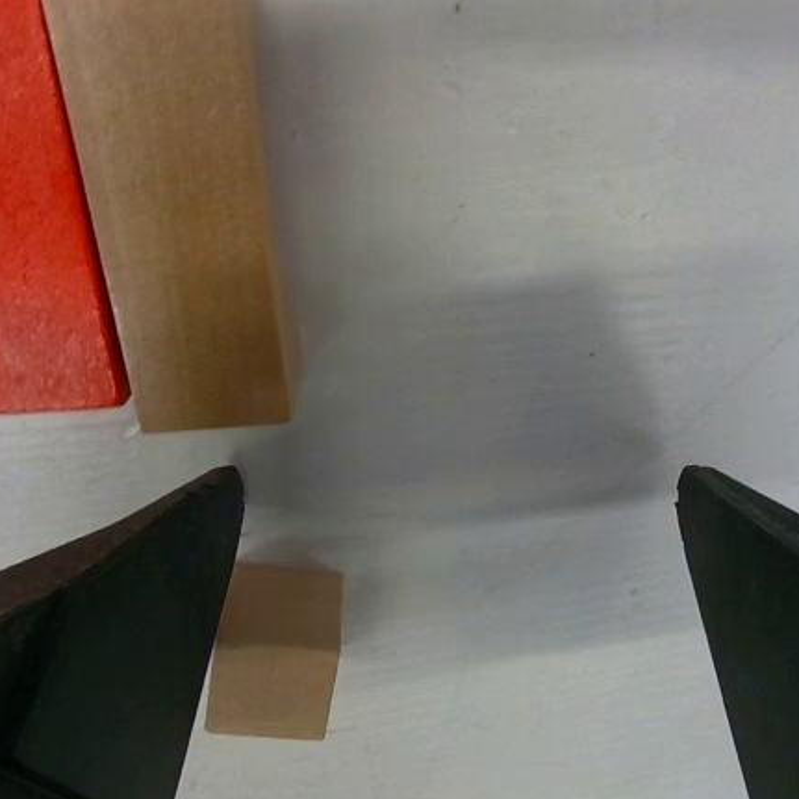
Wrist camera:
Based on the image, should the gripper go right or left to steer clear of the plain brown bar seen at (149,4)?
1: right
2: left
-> 1
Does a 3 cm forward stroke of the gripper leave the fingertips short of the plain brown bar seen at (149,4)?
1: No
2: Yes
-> 1
